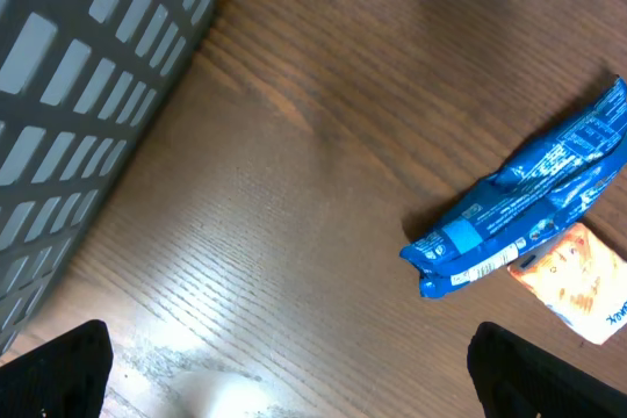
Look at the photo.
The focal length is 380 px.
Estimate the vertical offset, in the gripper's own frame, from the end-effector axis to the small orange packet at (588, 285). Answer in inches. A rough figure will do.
down 3
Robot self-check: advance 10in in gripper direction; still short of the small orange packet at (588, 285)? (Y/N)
N
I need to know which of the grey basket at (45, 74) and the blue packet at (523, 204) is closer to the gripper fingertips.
grey basket
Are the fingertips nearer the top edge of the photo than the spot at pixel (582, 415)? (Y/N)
Y
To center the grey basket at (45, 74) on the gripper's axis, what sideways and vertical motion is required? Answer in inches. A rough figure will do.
left 3 and up 2
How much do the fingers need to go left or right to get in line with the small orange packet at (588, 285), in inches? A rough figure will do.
right 8
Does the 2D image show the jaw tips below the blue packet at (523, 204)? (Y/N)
Y
